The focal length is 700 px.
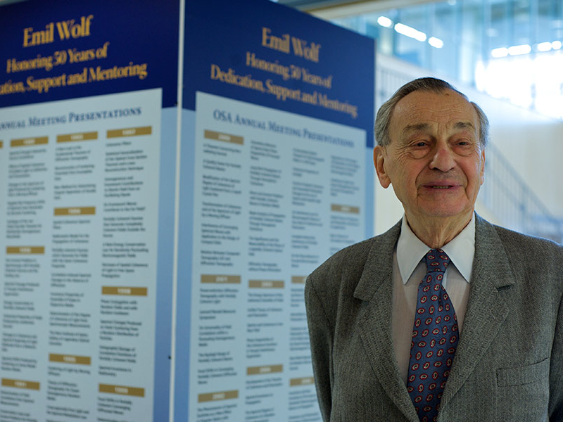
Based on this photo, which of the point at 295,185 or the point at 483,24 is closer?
the point at 295,185

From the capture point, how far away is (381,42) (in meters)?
11.4

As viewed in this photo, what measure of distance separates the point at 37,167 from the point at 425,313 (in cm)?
241

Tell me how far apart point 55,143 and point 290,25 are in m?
1.35

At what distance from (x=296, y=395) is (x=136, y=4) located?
2079mm

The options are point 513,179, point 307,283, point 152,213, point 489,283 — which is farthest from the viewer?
point 513,179

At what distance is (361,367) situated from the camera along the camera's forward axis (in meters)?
1.71

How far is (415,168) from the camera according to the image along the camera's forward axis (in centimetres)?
171

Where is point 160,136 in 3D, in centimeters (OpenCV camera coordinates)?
(-54, -34, 316)

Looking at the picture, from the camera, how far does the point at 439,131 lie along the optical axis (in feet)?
5.57

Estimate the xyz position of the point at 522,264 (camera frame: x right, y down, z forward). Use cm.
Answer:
(58, 13, 173)

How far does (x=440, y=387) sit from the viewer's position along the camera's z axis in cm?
164

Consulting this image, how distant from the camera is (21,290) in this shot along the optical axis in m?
3.46

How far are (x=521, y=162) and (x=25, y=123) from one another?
12.2 metres

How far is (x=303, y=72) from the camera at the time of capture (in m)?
3.77

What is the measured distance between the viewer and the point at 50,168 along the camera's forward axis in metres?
3.43

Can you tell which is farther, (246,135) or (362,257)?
(246,135)

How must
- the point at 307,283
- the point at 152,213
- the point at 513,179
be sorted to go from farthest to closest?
the point at 513,179 > the point at 152,213 > the point at 307,283

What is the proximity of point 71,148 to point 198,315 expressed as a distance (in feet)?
3.39

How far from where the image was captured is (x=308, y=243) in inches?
146

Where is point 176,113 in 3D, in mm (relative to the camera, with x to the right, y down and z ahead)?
(-469, -435, 3123)

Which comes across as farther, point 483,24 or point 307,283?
point 483,24

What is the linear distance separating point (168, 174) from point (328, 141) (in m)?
1.08
